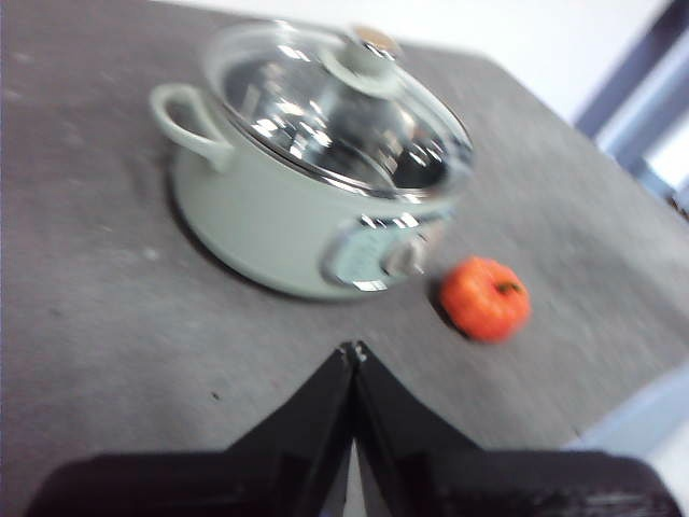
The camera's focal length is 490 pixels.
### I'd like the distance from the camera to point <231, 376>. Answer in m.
0.357 metres, roughly.

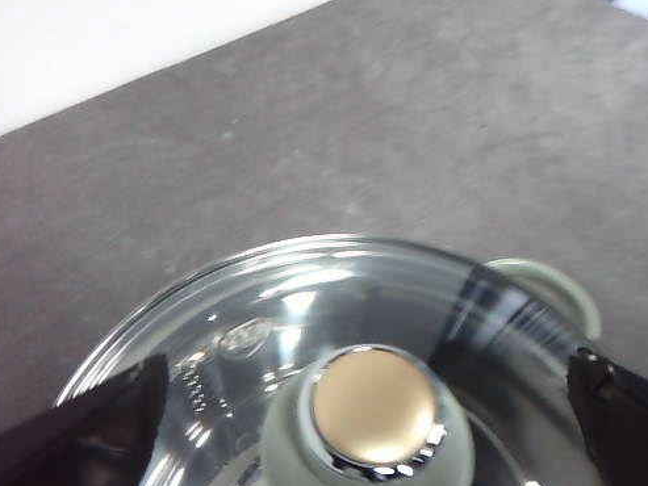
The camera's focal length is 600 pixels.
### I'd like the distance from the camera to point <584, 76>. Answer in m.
0.671 metres, roughly.

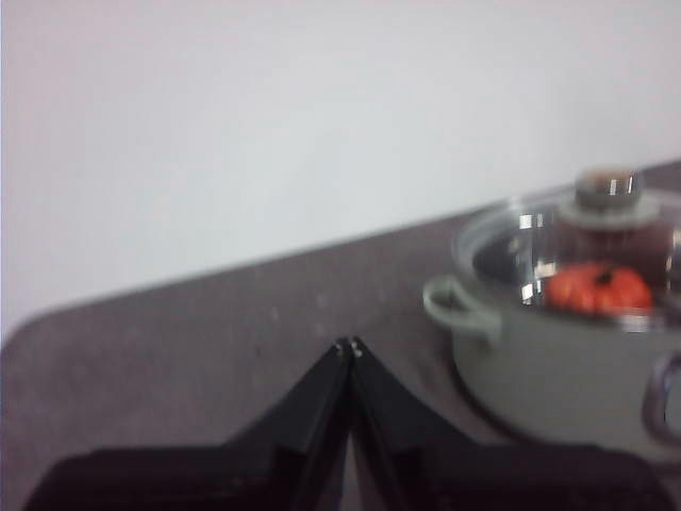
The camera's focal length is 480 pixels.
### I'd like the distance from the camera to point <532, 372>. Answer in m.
0.341 metres, roughly.

